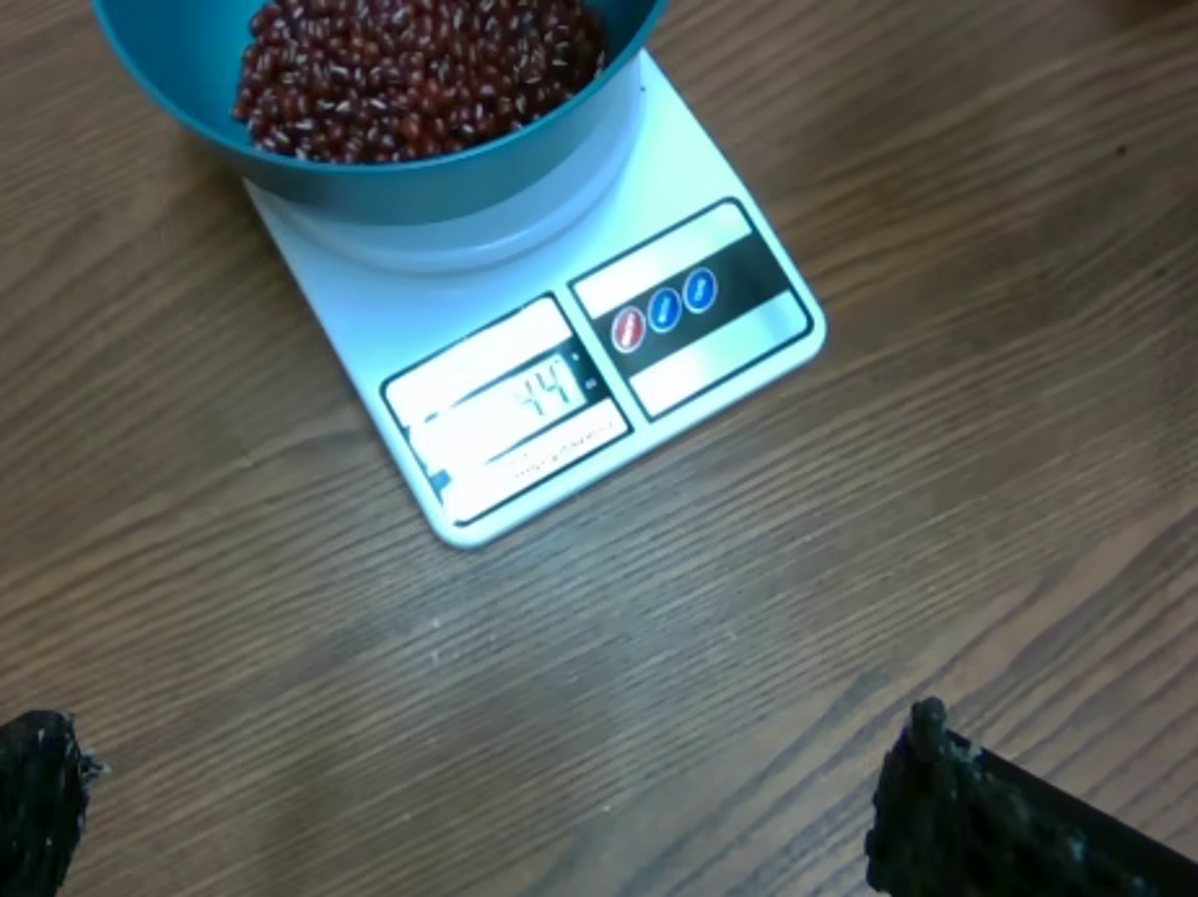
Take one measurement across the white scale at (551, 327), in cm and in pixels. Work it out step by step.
Physical size ≈ 15.2 cm
Opposite edges: (348, 375), (731, 167)
Size in the image = √((731 − 348)² + (375 − 167)²) = 436 px
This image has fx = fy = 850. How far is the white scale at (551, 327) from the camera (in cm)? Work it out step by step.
Distance from the camera = focal length × physical size ÷ size in the image = 850 × 15.2 ÷ 436 = 29.6 cm
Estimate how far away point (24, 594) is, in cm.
29.0
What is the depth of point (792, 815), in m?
0.264
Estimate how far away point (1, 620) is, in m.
0.288
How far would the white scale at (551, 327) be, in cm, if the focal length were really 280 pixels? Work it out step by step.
Distance from the camera = focal length × physical size ÷ size in the image = 280 × 15.2 ÷ 436 = 9.8 cm
